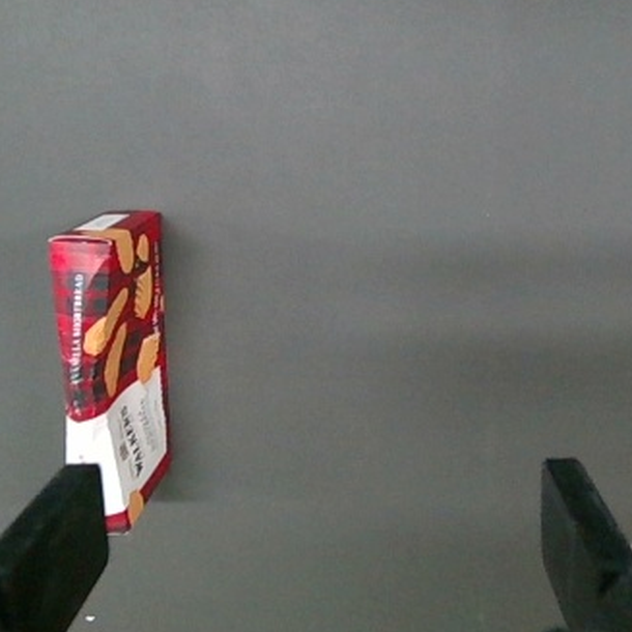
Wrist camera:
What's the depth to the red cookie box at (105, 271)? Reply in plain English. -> Looks like 0.452 meters.
